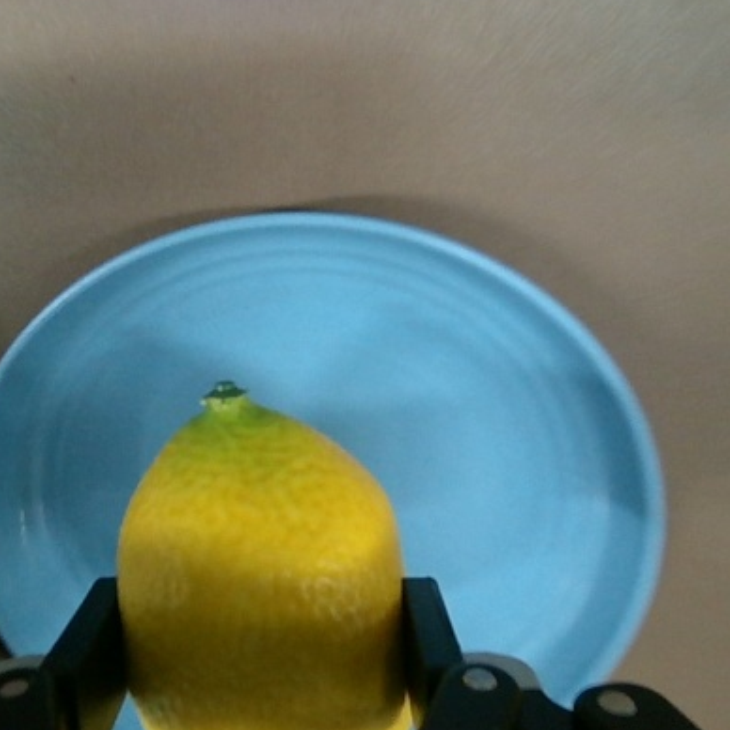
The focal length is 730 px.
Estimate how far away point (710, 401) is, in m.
0.212
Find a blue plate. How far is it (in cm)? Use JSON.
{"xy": [501, 429], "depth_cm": 20.6}
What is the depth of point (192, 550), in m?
0.128
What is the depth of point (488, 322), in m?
0.194
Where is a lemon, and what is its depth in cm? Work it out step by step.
Position in the image: (258, 542)
Endpoints: (120, 593), (398, 579)
Span in the image = √((398 - 120)² + (593 - 579)²) = 278 px
True span ≈ 5.2 cm
Depth = focal length · true span / span in the image = 730 · 5.2 / 278 = 13.7 cm
